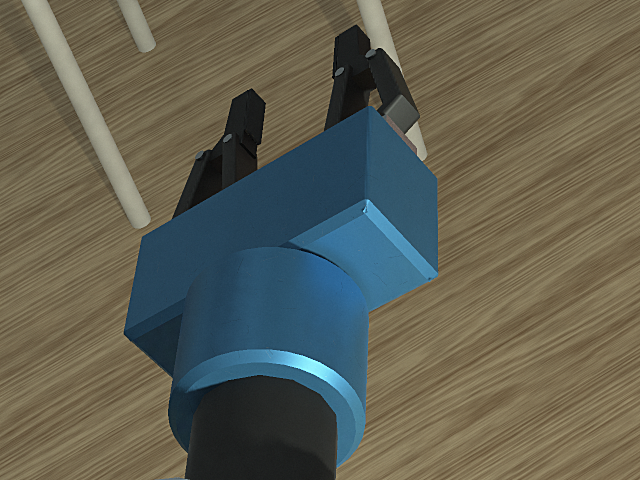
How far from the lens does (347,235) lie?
0.577 metres

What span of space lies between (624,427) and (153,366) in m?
0.590

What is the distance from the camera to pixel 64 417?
6.772 feet

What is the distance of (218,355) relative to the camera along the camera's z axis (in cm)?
54.4

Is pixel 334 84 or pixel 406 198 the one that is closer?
pixel 406 198

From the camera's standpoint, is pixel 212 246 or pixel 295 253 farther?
pixel 212 246

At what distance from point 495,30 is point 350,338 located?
6.020 feet

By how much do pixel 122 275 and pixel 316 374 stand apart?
168.8 centimetres

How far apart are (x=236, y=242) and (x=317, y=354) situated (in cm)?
7.6

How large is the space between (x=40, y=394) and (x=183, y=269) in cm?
152.4

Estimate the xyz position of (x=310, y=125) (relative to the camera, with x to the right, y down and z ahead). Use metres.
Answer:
(-0.013, -0.156, 2.321)

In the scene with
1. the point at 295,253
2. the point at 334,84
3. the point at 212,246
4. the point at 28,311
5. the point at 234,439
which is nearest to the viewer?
the point at 234,439

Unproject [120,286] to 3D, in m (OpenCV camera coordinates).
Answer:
(-0.258, 0.060, 2.199)

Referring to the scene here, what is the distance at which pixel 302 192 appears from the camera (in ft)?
1.967

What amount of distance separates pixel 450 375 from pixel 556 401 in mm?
132

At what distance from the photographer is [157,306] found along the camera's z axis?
0.613 m

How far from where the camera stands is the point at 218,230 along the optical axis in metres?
0.621

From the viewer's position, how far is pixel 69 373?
83.22 inches

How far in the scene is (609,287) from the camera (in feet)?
6.483

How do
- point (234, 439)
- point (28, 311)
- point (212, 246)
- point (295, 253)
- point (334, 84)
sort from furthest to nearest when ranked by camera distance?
point (28, 311) → point (334, 84) → point (212, 246) → point (295, 253) → point (234, 439)

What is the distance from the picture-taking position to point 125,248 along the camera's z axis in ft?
7.373

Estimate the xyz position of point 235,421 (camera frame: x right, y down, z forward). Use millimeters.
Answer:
(-26, 57, 532)
